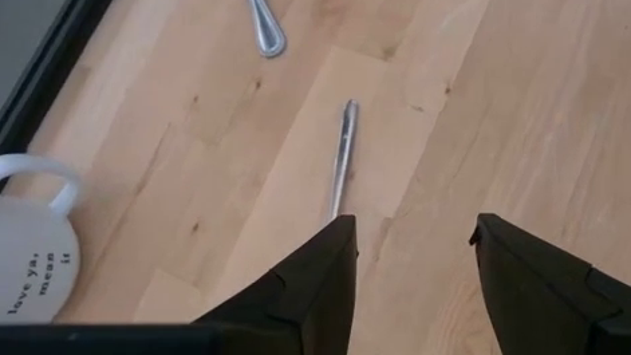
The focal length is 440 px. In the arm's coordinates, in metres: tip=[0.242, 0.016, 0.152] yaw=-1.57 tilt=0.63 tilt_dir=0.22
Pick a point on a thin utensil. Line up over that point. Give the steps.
Thin utensil: pixel (342, 158)
Spot straight below the gripper: (437, 264)
Gap right in the picture ≈ -0.061 m
Gap up in the picture ≈ 0.070 m
Picture right, in the arm's axes = (cos(yaw), sin(yaw)) = (cos(-1.57), sin(-1.57)) = (0.001, -1.000)
Picture up, in the arm's axes = (-sin(yaw), cos(yaw)) = (1.000, 0.001)
Move = gap right × picture right + gap up × picture up = -0.061 × (0.001, -1.000) + 0.070 × (1.000, 0.001) = (0.070, 0.061) m
Target = tip + move = (0.242, 0.016) + (0.070, 0.061) = (0.312, 0.077) m
Distance to move = √(0.070² + 0.061²) = 0.093 m
Lined up before the move (within 0.02 m)? 0.093 ≥ 0.02, so no
